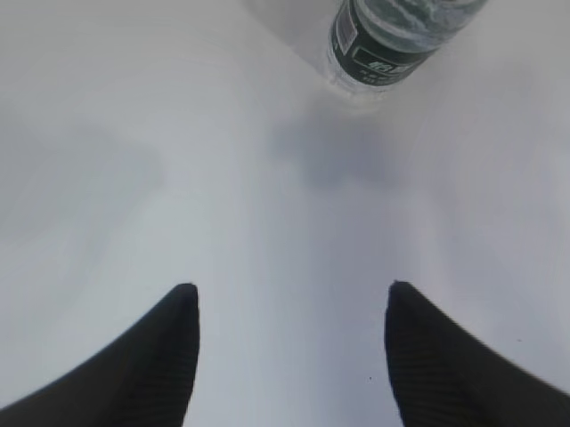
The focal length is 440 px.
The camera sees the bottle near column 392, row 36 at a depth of 20 cm.
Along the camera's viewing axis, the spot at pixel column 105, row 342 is 26 cm out.
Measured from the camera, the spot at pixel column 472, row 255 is 29 cm away.
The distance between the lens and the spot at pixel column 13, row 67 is 27 cm.
